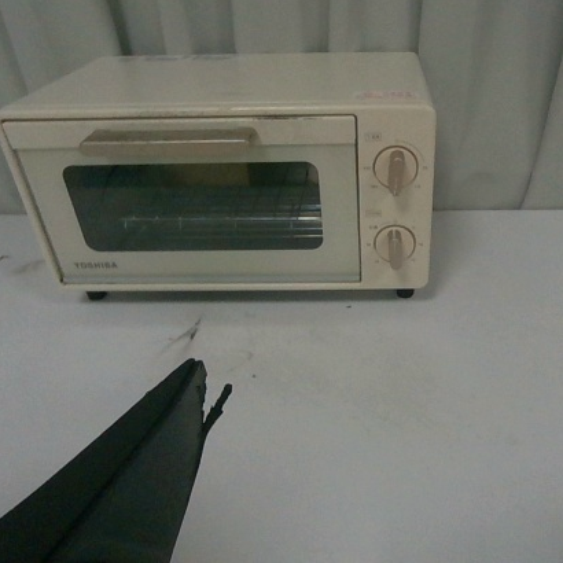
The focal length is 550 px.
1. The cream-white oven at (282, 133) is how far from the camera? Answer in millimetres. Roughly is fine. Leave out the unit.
425
